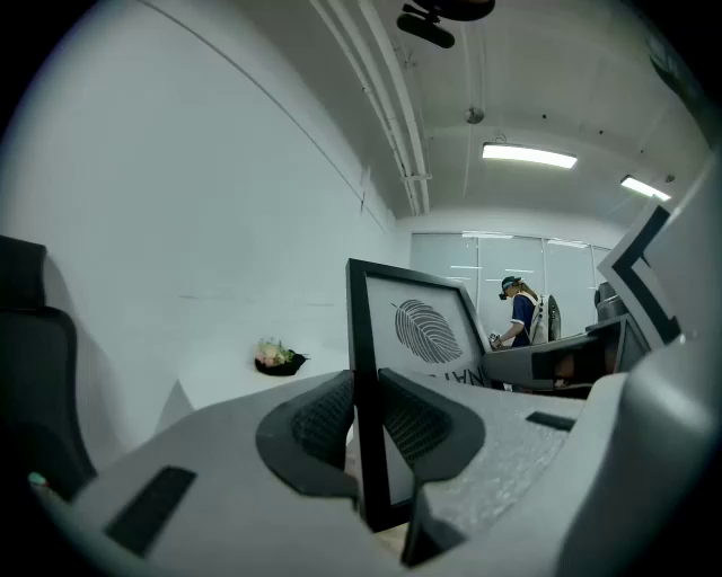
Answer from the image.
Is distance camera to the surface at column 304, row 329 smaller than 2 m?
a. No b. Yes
b
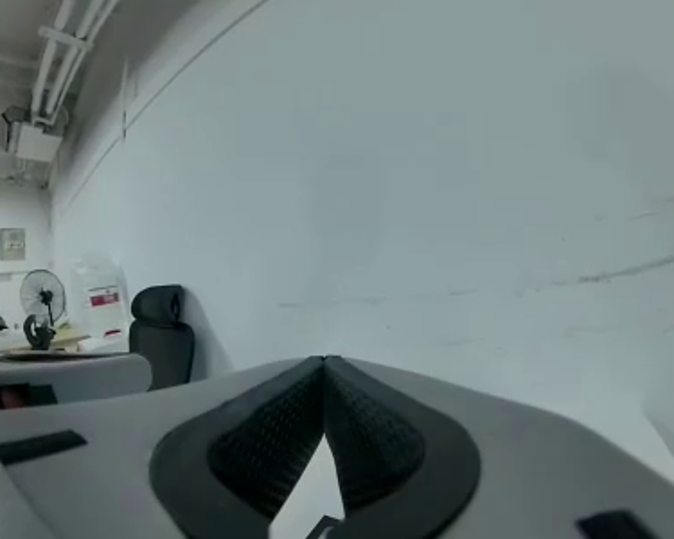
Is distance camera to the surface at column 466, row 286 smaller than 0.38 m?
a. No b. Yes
a
